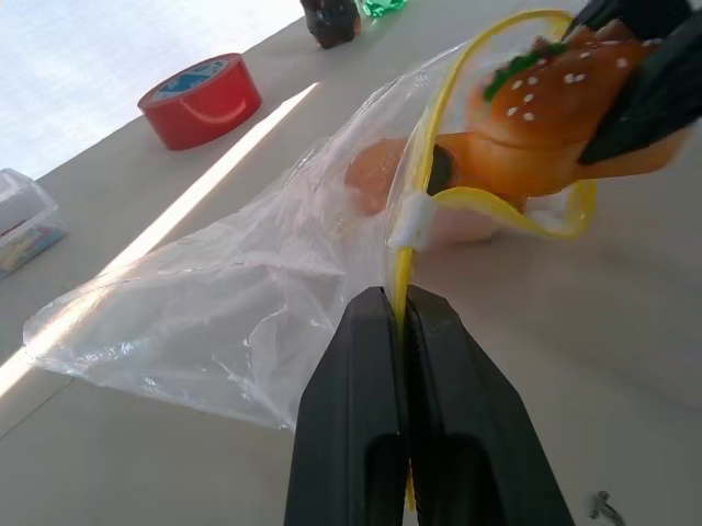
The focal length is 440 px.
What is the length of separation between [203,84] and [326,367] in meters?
0.40

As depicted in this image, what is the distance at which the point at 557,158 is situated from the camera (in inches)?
5.36

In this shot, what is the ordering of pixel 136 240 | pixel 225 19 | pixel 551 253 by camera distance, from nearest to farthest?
pixel 551 253 < pixel 136 240 < pixel 225 19

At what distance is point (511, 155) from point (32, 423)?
0.23 metres

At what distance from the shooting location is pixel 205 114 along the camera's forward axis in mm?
406

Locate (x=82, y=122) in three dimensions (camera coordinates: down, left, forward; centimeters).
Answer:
(-23.9, 44.2, 71.4)

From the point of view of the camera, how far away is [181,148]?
1.402 feet

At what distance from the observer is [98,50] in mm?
695

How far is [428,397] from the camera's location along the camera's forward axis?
0.06 metres

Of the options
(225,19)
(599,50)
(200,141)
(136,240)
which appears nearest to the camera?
(599,50)

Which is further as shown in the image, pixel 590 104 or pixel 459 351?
pixel 590 104

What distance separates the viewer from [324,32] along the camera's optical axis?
1.618 feet

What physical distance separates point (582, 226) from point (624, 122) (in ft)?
0.16

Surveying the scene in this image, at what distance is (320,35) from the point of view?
0.50 metres

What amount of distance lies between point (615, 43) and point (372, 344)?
4.76 inches

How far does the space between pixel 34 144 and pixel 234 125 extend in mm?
470

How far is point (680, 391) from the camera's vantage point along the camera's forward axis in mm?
112

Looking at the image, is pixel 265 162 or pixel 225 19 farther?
pixel 225 19

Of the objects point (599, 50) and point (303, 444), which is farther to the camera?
point (599, 50)

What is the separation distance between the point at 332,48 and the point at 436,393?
1.712 ft

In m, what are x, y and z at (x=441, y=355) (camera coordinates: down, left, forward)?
(0.014, -0.014, 0.068)

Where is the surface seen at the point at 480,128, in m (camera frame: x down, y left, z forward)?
(-0.046, -0.043, 0.145)

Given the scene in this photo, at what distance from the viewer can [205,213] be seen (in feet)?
0.99
